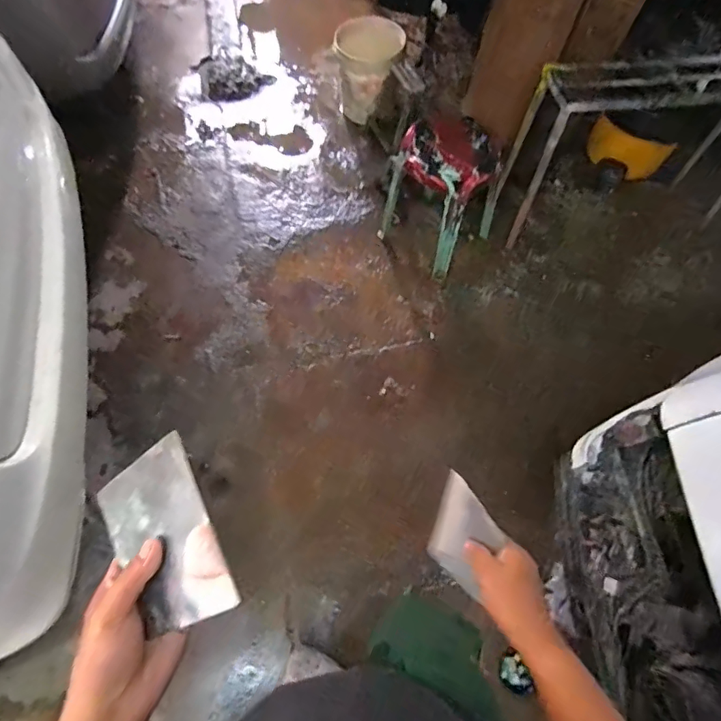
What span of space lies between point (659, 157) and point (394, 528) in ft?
6.010

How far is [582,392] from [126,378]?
1652mm

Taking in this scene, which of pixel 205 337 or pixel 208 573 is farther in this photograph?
pixel 205 337

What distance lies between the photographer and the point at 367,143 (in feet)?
6.992

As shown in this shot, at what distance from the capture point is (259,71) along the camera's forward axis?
2.330 meters

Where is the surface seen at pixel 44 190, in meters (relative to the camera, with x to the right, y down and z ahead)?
(-0.821, -0.442, 1.262)

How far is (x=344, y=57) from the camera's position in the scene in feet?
6.562

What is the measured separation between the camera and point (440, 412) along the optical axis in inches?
65.20

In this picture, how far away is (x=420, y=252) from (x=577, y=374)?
743mm

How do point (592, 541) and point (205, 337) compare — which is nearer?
point (592, 541)

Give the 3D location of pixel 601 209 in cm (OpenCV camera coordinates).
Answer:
(106.9, -66.9, 216.1)

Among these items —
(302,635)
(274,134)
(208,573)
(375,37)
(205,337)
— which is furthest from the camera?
(274,134)

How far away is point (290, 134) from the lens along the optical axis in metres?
2.174

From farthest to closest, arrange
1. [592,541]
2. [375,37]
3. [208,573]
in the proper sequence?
[375,37] > [592,541] > [208,573]

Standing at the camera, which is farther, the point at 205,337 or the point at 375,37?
the point at 375,37

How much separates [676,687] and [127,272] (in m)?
2.063

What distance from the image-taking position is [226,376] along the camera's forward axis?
167.7 centimetres

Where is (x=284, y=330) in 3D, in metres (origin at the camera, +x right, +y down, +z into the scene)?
(-0.275, -0.110, 1.757)

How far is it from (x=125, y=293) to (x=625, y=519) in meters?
1.827

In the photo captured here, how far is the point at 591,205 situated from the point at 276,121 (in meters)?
1.458

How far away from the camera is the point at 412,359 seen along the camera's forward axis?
173.9cm

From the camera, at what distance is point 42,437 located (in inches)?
37.57

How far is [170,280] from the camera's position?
190.1 centimetres
